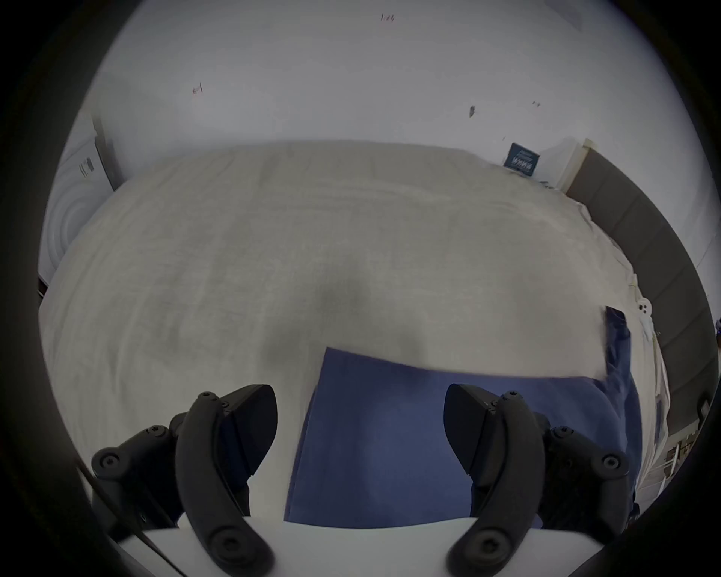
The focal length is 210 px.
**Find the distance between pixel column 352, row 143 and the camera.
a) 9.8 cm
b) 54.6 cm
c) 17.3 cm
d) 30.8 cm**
b

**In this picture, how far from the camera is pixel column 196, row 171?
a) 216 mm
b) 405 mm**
b

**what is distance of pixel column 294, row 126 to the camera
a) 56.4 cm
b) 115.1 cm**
a

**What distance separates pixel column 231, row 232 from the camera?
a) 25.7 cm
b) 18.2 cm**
a

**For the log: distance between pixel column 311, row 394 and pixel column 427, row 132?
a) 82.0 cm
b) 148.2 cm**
a

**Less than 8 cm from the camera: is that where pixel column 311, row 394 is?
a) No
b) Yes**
a

